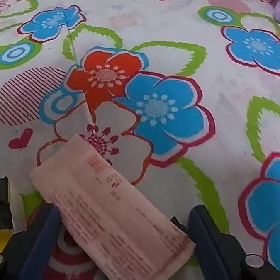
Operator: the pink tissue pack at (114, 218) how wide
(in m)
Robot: 0.038m
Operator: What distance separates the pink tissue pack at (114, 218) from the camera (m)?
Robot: 0.114m
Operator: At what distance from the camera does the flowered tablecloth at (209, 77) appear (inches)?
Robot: 7.2in
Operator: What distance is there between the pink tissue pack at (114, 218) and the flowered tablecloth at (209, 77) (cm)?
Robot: 13.1cm
